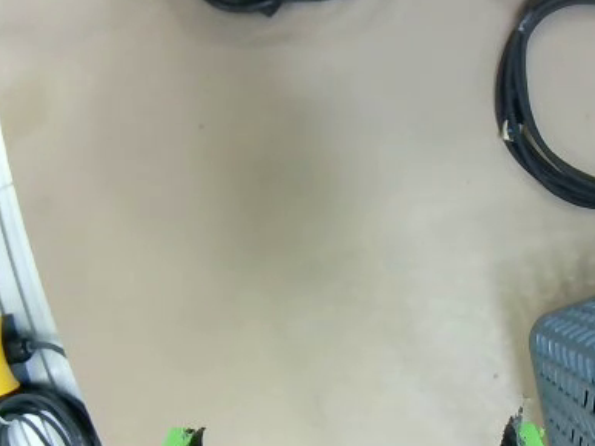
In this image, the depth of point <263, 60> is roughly 0.354 m.
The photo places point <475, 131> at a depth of 0.345 m.
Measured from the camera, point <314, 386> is 0.350 m away.
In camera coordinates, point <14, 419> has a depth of 0.496 m.
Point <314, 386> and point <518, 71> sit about 0.245 m from each other.
